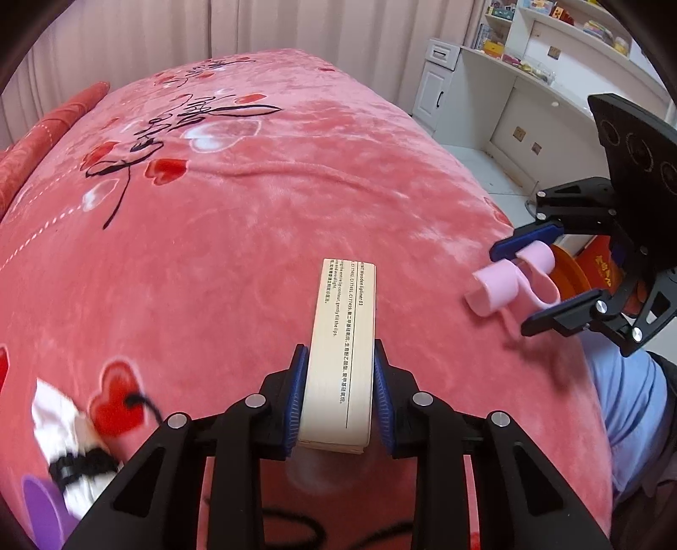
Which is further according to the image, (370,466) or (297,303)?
(297,303)

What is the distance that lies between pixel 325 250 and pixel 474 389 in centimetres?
11.9

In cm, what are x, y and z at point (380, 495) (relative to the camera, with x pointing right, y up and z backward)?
(2.0, -9.2, -9.0)

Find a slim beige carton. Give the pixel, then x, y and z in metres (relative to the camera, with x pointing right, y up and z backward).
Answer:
[342, 360], at (0.002, -0.028, -0.103)

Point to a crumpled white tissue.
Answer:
[63, 435]

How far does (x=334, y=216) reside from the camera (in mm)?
175

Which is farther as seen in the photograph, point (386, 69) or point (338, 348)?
point (386, 69)

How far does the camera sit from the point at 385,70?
1224 millimetres

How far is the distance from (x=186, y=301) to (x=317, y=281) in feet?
0.255

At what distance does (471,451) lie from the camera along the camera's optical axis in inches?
2.47

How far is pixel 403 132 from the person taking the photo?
0.908ft

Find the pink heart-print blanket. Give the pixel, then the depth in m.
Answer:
(237, 220), 0.167 m

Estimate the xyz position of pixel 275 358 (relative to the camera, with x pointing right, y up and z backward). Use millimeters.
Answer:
(-29, -33, -121)

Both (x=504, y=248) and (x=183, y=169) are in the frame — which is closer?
(x=504, y=248)

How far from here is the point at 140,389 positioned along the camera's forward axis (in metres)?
0.102

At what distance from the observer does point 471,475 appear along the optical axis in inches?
3.65

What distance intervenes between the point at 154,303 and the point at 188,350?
42 millimetres

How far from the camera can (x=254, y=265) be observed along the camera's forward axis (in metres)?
0.149

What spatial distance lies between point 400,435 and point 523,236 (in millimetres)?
143

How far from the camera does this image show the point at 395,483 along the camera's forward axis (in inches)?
3.67
